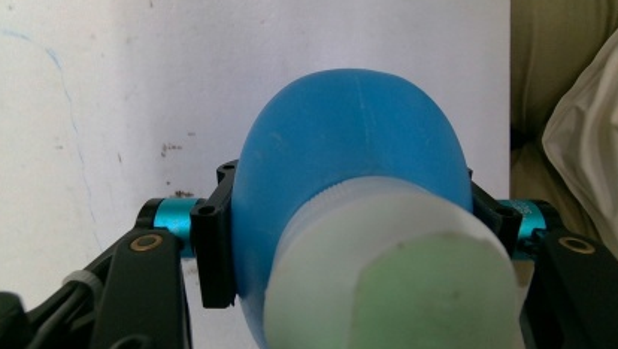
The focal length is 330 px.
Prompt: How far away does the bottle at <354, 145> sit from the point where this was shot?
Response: 0.081 meters

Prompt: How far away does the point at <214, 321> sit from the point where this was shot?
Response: 0.243 meters

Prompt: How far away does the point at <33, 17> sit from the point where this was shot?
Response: 0.204 meters

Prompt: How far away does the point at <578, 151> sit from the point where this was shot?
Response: 0.344 meters

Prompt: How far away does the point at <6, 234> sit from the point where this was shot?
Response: 0.225 meters

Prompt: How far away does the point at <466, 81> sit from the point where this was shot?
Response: 0.225 meters

